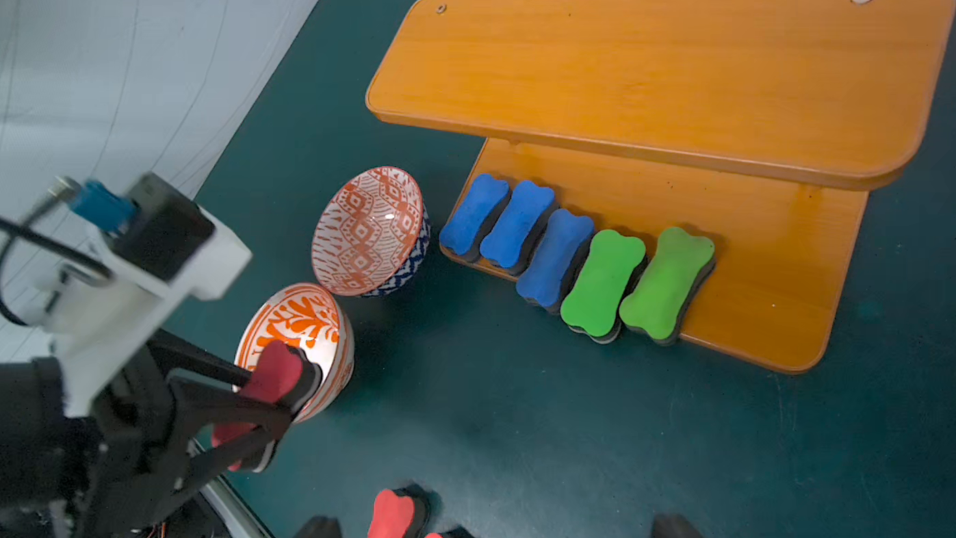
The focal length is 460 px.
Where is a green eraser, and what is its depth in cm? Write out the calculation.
Location: (654, 309)
Endpoints: (643, 332), (693, 235)
Size in pixels = √((693 - 643)² + (332 - 235)²) = 109 px
True size ≈ 7.1 cm
Depth = focal length × true size / size in pixels = 460 × 7.1 / 109 = 30.0 cm
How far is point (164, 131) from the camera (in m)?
0.624
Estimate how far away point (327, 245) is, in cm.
42.8
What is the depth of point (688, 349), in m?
0.312
